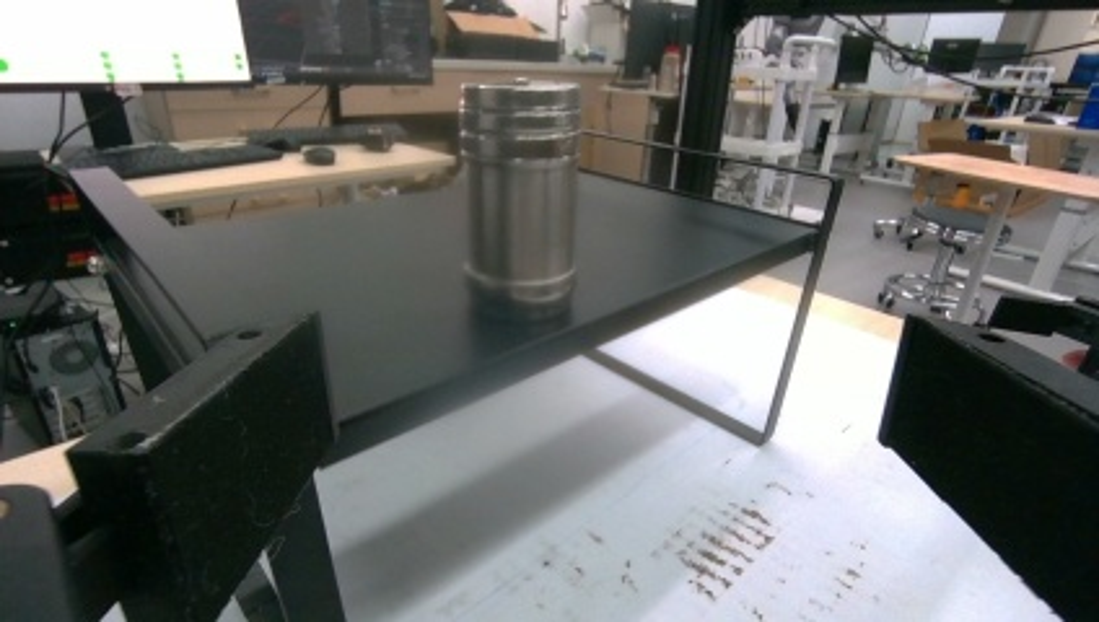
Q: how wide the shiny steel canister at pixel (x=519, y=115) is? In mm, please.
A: Just about 35 millimetres.
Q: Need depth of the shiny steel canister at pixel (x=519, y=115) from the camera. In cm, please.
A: I'd estimate 17.2 centimetres.
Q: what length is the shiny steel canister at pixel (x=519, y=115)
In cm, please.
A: around 8.1 centimetres
